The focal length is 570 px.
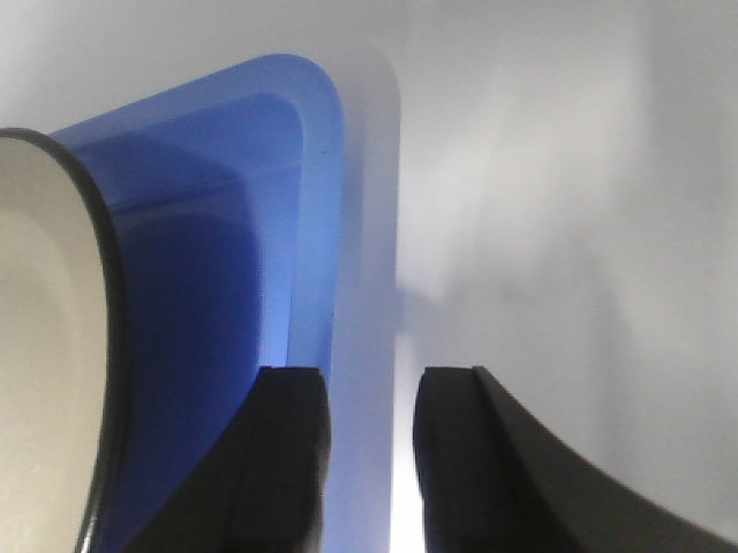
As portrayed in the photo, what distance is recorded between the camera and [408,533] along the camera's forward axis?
15.9 centimetres

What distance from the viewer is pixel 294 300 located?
159 mm

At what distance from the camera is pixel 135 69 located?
0.30 meters

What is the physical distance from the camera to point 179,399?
216mm

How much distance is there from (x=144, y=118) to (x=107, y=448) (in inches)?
4.79

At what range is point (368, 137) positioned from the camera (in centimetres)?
20.7

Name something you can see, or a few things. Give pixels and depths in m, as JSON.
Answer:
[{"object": "tray", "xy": [232, 173], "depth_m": 0.223}, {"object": "disk", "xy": [46, 324], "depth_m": 0.201}]

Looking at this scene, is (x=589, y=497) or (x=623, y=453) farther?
(x=623, y=453)

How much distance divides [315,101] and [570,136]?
7.8 cm

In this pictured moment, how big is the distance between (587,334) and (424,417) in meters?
0.07

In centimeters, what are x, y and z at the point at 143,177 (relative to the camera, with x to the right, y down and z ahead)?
(-9.1, -3.2, 23.3)

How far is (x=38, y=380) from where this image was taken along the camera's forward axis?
202 millimetres

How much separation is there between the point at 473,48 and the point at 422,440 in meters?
0.15

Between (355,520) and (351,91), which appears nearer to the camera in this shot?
(355,520)

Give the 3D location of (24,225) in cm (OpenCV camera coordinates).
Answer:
(-12.1, -1.1, 20.2)

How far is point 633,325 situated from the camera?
0.15 metres

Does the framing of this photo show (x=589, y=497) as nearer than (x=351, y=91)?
Yes

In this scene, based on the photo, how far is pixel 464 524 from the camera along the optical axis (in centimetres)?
7.4
